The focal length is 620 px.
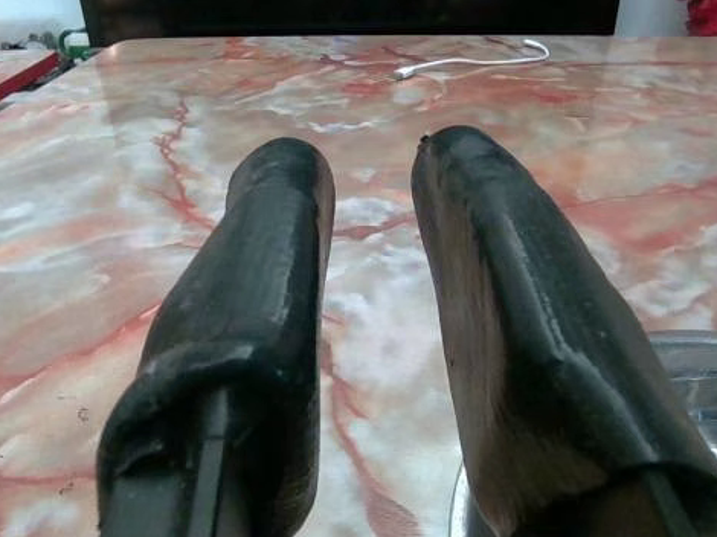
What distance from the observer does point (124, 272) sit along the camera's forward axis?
13.33 inches

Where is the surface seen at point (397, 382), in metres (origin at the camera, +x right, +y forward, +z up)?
(0.016, 0.261, -0.047)

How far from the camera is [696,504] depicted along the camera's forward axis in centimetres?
6.6

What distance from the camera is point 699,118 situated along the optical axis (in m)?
0.538

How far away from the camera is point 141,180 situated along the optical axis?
1.443 feet

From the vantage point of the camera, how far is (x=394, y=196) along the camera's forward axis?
16.09 inches

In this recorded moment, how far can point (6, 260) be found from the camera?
353 mm

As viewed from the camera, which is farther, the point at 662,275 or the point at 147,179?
the point at 147,179

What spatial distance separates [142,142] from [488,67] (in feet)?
1.295

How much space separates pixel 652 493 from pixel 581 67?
703 millimetres

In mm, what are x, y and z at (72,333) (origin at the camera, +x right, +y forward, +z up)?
(-136, 295, -30)

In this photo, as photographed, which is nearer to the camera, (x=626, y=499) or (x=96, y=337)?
(x=626, y=499)

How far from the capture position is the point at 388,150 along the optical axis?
48.2 centimetres

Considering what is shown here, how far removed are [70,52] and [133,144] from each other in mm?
1007

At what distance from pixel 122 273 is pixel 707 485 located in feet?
1.044

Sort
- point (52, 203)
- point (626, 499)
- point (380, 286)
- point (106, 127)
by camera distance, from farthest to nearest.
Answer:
point (106, 127)
point (52, 203)
point (380, 286)
point (626, 499)

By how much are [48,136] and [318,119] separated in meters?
0.233

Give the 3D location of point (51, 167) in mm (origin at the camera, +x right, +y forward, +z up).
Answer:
(-236, 467, 78)

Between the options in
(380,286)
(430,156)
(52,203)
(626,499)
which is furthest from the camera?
(52,203)

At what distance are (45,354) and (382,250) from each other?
176 millimetres

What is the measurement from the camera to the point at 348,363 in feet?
0.887

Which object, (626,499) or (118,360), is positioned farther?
(118,360)

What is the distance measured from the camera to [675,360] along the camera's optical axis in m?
0.220
